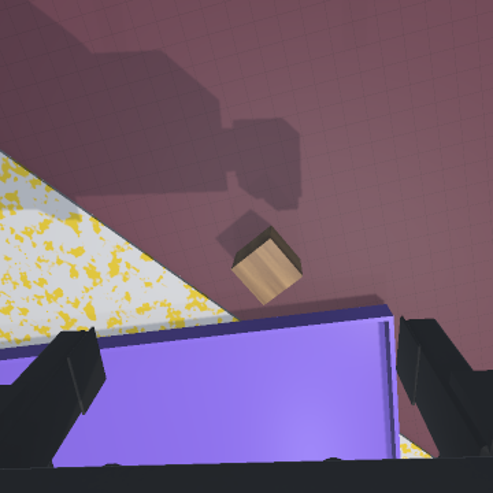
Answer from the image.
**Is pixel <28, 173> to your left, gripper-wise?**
yes

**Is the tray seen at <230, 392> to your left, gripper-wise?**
yes

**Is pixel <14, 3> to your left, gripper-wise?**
yes

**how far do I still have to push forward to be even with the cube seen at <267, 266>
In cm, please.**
6.0 centimeters

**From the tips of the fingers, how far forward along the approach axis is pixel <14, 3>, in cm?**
8.9 centimeters

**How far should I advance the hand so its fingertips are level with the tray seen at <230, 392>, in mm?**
74 millimeters

